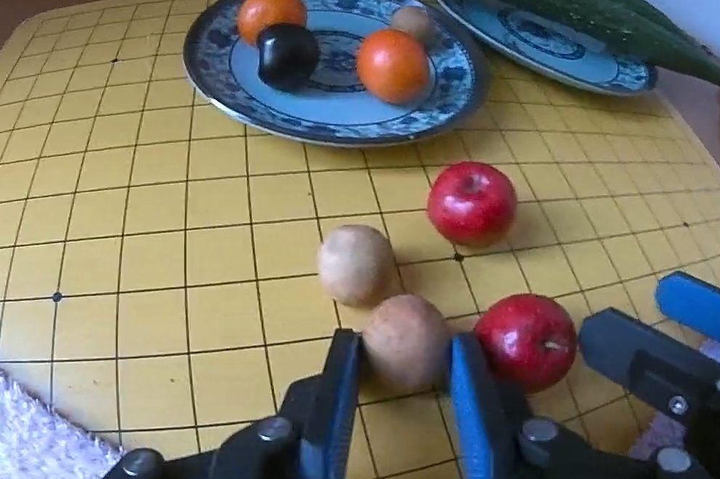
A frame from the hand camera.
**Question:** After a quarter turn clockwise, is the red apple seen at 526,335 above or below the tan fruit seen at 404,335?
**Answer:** Below.

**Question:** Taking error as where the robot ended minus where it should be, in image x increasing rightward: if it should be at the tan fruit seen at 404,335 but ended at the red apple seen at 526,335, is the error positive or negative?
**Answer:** Positive.

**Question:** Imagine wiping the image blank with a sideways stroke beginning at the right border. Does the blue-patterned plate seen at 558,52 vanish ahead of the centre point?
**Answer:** Yes.

